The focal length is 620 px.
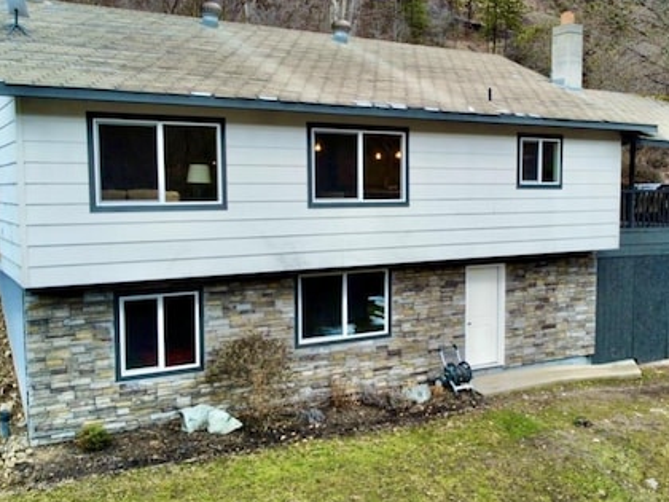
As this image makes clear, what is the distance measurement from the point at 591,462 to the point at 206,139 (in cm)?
666

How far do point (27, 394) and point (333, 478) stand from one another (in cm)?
397

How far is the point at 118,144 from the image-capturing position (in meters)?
8.01

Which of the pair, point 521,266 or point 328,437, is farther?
point 521,266

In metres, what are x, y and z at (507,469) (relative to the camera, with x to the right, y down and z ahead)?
(2.17, 2.74, 7.54)

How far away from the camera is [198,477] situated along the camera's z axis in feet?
23.9

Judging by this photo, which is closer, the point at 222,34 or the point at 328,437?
the point at 328,437

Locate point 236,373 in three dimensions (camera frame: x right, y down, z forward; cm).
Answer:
(-139, 176, 901)

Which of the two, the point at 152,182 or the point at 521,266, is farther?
the point at 521,266

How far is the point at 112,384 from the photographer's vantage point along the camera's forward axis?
840cm

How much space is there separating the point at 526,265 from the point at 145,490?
7581 mm

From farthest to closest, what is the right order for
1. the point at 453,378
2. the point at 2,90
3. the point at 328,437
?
the point at 453,378 > the point at 328,437 > the point at 2,90

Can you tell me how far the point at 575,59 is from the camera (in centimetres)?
1258

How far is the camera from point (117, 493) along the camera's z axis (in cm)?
691

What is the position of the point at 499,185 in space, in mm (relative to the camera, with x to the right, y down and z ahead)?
(2860, -1134, 10447)

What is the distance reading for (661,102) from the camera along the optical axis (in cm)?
1551

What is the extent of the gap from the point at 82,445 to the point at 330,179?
4841 mm

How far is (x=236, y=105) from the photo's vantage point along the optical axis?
26.8 feet

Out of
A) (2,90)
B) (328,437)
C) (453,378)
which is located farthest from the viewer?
(453,378)

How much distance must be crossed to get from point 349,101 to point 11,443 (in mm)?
6304

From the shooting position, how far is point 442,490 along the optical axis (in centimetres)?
703

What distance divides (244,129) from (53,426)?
4.52m

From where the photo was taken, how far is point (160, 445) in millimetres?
8135
